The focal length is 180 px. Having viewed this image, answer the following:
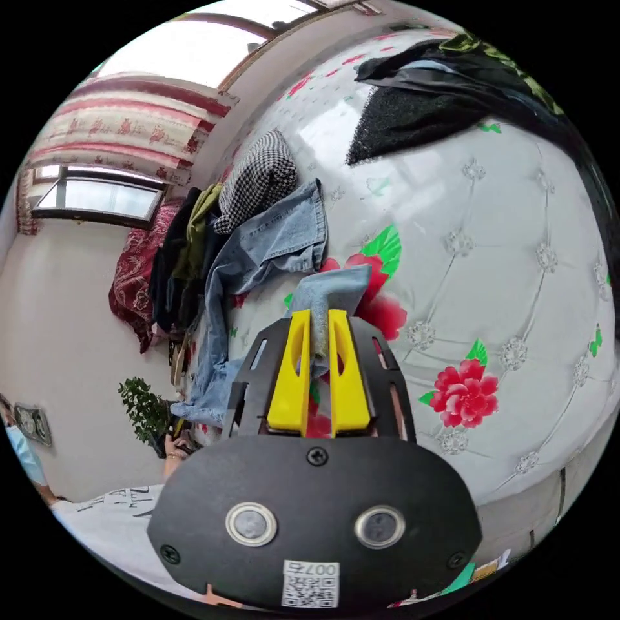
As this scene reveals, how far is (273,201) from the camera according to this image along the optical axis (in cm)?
39.5

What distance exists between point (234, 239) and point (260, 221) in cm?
9.8

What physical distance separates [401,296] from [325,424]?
9.04 inches

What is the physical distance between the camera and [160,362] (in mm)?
1143

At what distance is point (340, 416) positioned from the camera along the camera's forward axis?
62 mm

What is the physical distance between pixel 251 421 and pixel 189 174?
6.022ft

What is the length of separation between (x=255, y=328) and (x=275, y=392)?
0.38 m

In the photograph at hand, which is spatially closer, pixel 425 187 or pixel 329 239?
pixel 425 187

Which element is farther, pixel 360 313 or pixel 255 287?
pixel 255 287

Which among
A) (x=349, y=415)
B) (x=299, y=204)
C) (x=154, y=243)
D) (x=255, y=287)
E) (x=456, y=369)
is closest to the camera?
(x=349, y=415)

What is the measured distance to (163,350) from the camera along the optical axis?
1.19 metres

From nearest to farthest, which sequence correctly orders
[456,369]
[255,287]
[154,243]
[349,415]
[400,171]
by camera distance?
[349,415] → [456,369] → [400,171] → [255,287] → [154,243]

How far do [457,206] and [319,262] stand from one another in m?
0.22

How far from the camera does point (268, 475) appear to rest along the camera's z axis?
4.0 centimetres

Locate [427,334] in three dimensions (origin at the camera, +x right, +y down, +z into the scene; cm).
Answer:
(13.3, 1.9, 18.2)

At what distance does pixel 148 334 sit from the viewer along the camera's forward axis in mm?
1082

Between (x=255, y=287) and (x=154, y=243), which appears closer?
(x=255, y=287)

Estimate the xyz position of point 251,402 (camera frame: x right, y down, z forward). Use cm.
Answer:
(-2.4, 3.4, 6.7)

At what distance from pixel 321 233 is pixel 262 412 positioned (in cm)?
30.1

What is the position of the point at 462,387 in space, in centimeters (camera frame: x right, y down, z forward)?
(16.4, 7.5, 14.7)

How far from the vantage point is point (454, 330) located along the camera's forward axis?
161 millimetres

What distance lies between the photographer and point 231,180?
38.0 cm

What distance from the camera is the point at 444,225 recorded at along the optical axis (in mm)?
170
